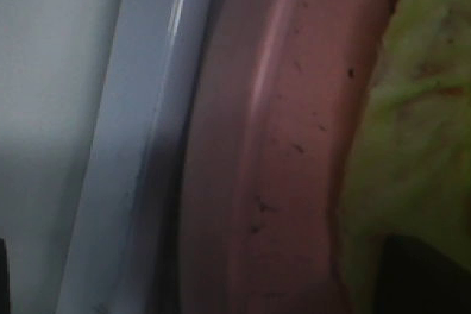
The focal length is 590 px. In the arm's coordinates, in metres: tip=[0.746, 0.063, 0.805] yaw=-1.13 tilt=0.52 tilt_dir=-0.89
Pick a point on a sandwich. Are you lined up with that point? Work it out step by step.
Sandwich: pixel (438, 104)
Where the gripper would land: (191, 280)
Error right in the image ≈ 0.043 m
Error up in the image ≈ 0.036 m
Image right, in the arm's axes = (cos(yaw), sin(yaw)) = (cos(-1.13), sin(-1.13)) = (0.427, -0.904)
Image up, in the arm's axes = (-sin(yaw), cos(yaw)) = (0.904, 0.427)
Move = error right · image right + error up · image up = 0.043 · (0.427, -0.904) + 0.036 · (0.904, 0.427) = (0.051, -0.024) m
Target = tip + move = (0.746, 0.063) + (0.051, -0.024) = (0.797, 0.039) m
Length of the move = √(0.051² + (-0.024)²) = 0.056 m
Lined up (within 0.02 m)? 0.056 ≥ 0.02, so no
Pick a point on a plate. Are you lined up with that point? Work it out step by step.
Plate: pixel (272, 174)
Where the gripper would land: (191, 280)
Error right in the image ≈ 0.012 m
Error up in the image ≈ 0.023 m
Image right, in the arm's axes = (cos(yaw), sin(yaw)) = (cos(-1.13), sin(-1.13)) = (0.427, -0.904)
Image up, in the arm's axes = (-sin(yaw), cos(yaw)) = (0.904, 0.427)
Move = error right · image right + error up · image up = 0.012 · (0.427, -0.904) + 0.023 · (0.904, 0.427) = (0.026, -0.001) m
Target = tip + move = (0.746, 0.063) + (0.026, -0.001) = (0.772, 0.062) m
Length of the move = √(0.026² + (-0.001)²) = 0.026 m
Lined up (within 0.02 m)? 0.026 ≥ 0.02, so no
